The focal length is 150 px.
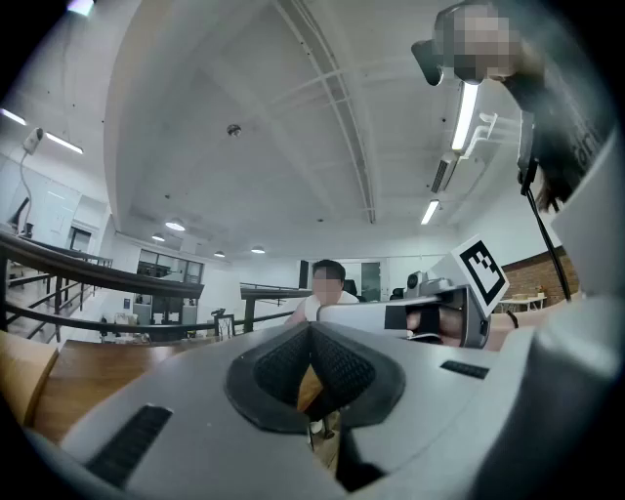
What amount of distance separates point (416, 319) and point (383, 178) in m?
3.593

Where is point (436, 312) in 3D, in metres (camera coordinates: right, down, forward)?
(0.098, 0.049, 0.090)

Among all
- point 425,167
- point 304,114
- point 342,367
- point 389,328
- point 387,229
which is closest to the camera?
point 342,367

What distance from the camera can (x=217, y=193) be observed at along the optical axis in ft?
11.793

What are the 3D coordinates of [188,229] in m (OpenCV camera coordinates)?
(-5.229, -0.853, 5.262)

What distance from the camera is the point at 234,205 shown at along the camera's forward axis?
13.507ft

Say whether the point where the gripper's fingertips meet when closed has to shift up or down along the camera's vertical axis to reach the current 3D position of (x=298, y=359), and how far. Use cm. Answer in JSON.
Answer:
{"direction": "down", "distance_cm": 2.6}

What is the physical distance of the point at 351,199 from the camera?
3.782 m

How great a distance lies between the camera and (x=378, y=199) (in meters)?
3.593

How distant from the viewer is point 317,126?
199.9 cm

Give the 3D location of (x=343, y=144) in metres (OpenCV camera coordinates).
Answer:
(0.587, -1.906, 2.286)

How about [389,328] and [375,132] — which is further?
[375,132]

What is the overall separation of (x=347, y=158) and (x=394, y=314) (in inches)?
124.60

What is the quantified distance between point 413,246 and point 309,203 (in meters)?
3.552

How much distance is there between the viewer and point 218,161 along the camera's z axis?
2.609 m

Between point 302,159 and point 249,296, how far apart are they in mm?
2765

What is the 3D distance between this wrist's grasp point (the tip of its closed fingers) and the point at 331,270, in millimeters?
778

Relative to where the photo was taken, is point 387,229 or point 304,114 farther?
point 387,229

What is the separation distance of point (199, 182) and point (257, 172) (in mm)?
1680

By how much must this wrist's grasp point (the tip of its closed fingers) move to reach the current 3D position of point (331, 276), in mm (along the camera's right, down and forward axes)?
(117, 108, 752)

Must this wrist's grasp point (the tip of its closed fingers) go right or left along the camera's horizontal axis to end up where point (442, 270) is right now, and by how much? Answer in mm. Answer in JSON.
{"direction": "right", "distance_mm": 118}

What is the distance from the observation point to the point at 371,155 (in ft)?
7.570

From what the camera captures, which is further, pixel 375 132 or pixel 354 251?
pixel 354 251

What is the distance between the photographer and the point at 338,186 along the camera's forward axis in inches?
132.47

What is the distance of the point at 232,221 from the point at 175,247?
308.7 centimetres

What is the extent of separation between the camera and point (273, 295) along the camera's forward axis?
1.213 metres

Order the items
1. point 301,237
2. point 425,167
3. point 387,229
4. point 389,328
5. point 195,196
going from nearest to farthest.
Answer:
1. point 389,328
2. point 425,167
3. point 195,196
4. point 387,229
5. point 301,237
